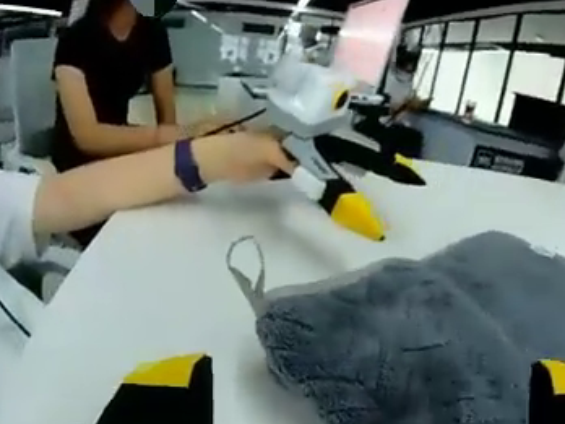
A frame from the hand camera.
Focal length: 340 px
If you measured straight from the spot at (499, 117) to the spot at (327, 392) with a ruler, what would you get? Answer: 457.5 centimetres.
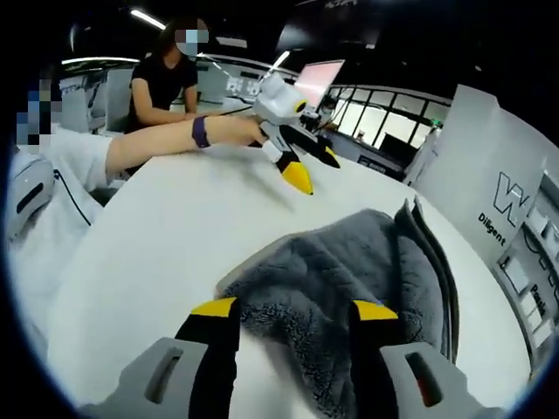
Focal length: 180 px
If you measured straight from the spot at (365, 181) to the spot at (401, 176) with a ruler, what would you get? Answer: 218.9 centimetres.
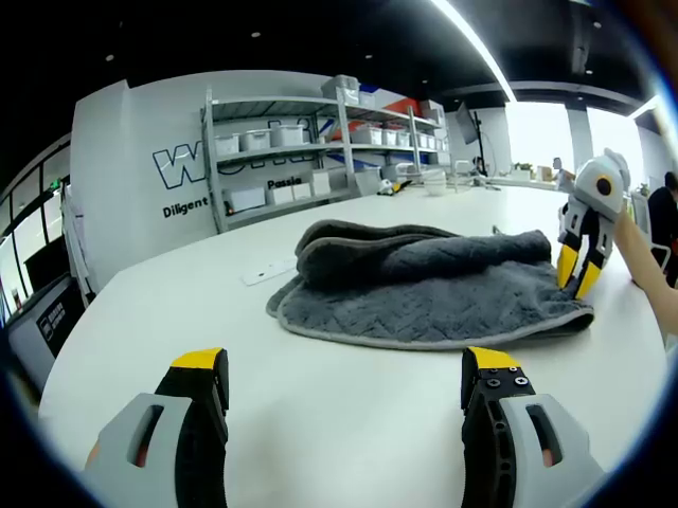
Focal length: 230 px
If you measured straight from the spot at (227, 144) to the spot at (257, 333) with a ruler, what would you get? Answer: 207.7 centimetres.
